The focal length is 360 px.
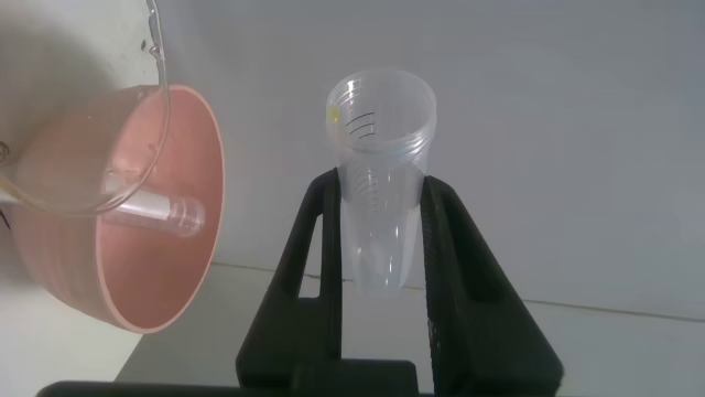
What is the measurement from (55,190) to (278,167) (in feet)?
0.681

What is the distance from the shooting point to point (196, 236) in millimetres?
276

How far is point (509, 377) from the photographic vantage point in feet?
0.206

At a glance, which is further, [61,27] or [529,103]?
[529,103]

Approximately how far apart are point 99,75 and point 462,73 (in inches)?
10.51

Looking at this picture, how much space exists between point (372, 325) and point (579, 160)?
1.021ft

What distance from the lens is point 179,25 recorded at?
0.924 feet

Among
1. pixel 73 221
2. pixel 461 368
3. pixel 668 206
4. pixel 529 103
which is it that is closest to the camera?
pixel 461 368

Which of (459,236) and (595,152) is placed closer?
(459,236)

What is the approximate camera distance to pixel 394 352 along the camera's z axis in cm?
50.6

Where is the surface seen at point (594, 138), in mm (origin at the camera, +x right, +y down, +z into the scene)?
(222, -58, 322)

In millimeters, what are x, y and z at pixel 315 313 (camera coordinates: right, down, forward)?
(-7, 24, 77)

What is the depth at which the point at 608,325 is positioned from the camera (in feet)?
1.502

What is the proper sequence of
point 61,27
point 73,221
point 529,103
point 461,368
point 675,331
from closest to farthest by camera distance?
1. point 461,368
2. point 73,221
3. point 61,27
4. point 529,103
5. point 675,331

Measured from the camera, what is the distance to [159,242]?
10.39 inches

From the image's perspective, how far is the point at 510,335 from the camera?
0.229 ft

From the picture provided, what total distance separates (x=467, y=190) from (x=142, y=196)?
28.2cm

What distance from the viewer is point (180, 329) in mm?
490

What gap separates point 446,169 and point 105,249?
0.935 feet

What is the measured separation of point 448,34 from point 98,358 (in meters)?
0.372

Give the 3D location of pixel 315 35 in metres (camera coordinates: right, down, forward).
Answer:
(-0.027, -0.131, 0.281)

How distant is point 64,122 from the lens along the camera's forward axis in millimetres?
171

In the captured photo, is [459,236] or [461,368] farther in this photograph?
[459,236]
